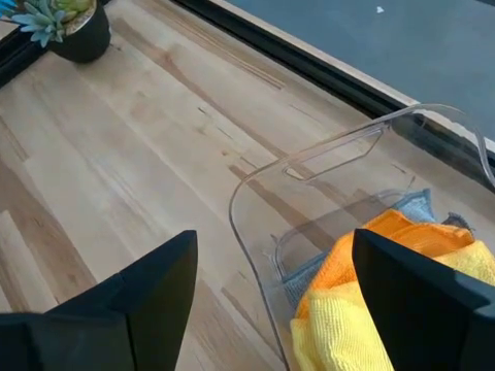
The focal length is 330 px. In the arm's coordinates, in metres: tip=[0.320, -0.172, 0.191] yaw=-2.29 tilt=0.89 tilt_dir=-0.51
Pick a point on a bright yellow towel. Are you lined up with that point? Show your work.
Bright yellow towel: at (339, 330)
Where the gripper would land if lowered vertically: (310, 303)
Offset right in the image ≈ 0.015 m
Offset up in the image ≈ -0.016 m
Image right, in the arm's axes = (cos(yaw), sin(yaw)) = (cos(-2.29), sin(-2.29)) = (-0.659, -0.752)
Image up, in the arm's axes = (-sin(yaw), cos(yaw)) = (0.752, -0.659)
Move = offset right × image right + offset up × image up = 0.015 × (-0.659, -0.752) + (-0.016) × (0.752, -0.659) = (-0.022, -0.001) m
Goal = tip + move = (0.320, -0.172) + (-0.022, -0.001) = (0.298, -0.173) m
Distance to move = √((-0.022)² + (-0.001)²) = 0.022 m
Lined up (within 0.02 m)? 0.022 ≥ 0.02, so no
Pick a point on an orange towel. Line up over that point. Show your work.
Orange towel: at (421, 237)
Where the gripper would land if lowered vertically: (310, 303)
Offset right in the image ≈ 0.080 m
Offset up in the image ≈ 0.048 m
Image right, in the arm's axes = (cos(yaw), sin(yaw)) = (cos(-2.29), sin(-2.29)) = (-0.659, -0.752)
Image up, in the arm's axes = (-sin(yaw), cos(yaw)) = (0.752, -0.659)
Move = offset right × image right + offset up × image up = 0.080 × (-0.659, -0.752) + 0.048 × (0.752, -0.659) = (-0.017, -0.092) m
Goal = tip + move = (0.320, -0.172) + (-0.017, -0.092) = (0.303, -0.264) m
Distance to move = √((-0.017)² + (-0.092)²) = 0.094 m
Already lined up (within 0.02 m)? 0.094 ≥ 0.02, so no
